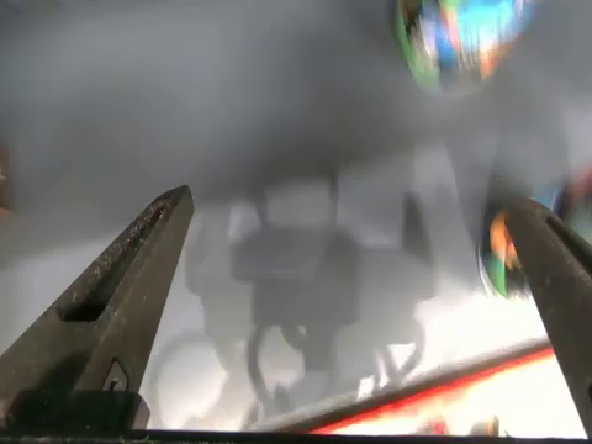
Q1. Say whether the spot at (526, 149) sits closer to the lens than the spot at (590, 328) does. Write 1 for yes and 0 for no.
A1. 0

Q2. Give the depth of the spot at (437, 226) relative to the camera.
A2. 22.7 cm.

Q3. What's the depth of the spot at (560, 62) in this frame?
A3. 24.9 cm.

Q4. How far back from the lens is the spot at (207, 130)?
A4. 24.7 cm.

